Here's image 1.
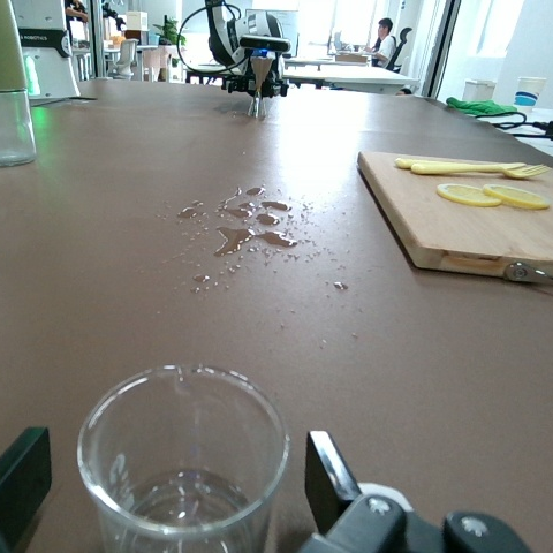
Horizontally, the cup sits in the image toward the left.
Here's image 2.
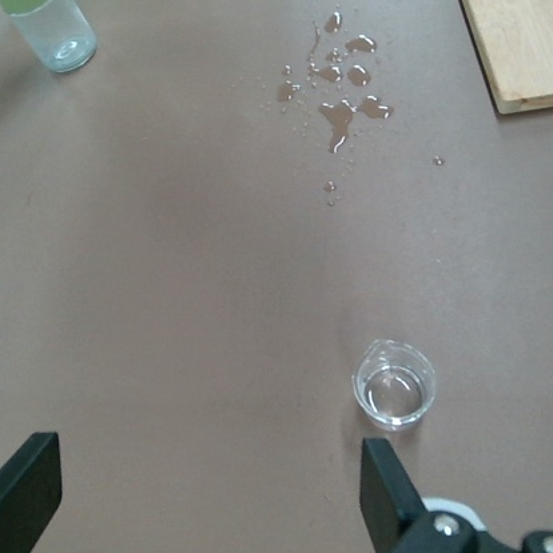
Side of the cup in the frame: right.
